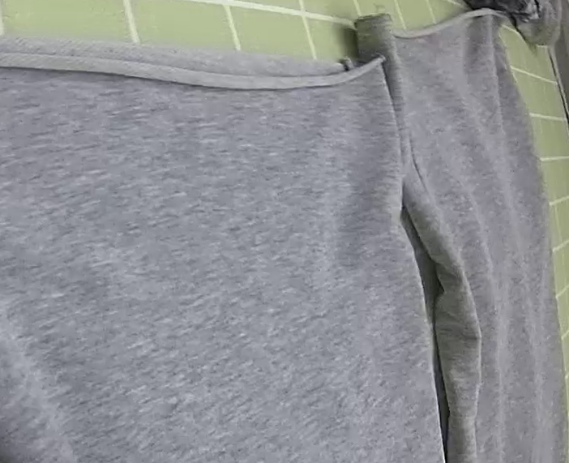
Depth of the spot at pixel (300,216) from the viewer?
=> 225mm
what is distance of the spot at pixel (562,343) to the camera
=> 450mm
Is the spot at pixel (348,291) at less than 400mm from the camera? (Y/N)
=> Y
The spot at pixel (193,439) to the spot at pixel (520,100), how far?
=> 347mm
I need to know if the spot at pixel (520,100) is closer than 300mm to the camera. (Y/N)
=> N
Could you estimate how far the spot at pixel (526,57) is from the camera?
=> 502mm
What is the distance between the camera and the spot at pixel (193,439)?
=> 175mm
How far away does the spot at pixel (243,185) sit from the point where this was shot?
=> 206mm
